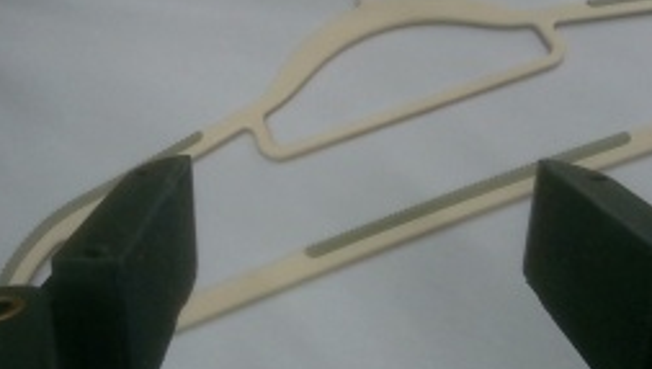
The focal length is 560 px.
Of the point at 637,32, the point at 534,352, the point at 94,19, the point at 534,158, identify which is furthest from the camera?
the point at 94,19

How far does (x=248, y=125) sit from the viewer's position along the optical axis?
0.864ft

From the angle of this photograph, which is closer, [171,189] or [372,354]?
[171,189]

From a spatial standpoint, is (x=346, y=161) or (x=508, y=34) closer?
(x=346, y=161)

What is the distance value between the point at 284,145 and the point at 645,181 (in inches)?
6.17

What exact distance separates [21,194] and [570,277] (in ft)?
0.81

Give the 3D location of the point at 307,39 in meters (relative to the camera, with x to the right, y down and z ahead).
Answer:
(-0.009, -0.074, 0.283)

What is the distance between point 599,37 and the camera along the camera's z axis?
276mm

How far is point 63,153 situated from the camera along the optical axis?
0.867 ft

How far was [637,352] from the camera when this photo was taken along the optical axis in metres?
0.07

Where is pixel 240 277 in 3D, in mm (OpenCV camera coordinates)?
(-35, 38, 232)

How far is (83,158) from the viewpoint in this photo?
0.26 metres

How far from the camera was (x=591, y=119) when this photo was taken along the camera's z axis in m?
0.26

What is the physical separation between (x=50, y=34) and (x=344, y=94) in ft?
0.55

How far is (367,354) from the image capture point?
21.8 centimetres

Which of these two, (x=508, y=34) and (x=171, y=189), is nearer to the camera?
(x=171, y=189)

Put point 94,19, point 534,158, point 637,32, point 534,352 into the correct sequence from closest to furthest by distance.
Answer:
1. point 534,352
2. point 534,158
3. point 637,32
4. point 94,19

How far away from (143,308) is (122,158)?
0.20m

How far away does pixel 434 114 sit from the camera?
0.860 feet

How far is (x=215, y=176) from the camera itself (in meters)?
0.25

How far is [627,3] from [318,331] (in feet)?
0.73

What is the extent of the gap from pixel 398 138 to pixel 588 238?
177 mm

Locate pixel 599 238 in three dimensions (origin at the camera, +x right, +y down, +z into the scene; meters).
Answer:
(0.039, 0.008, 0.081)
